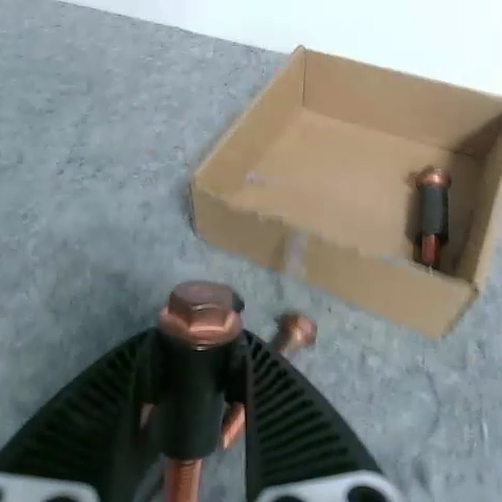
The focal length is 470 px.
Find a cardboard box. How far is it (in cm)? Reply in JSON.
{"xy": [333, 263], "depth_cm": 24.2}
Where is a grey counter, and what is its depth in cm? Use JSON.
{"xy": [30, 157], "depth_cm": 35.0}
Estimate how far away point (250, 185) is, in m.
0.320
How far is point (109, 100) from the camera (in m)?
0.390
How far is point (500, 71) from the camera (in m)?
0.355
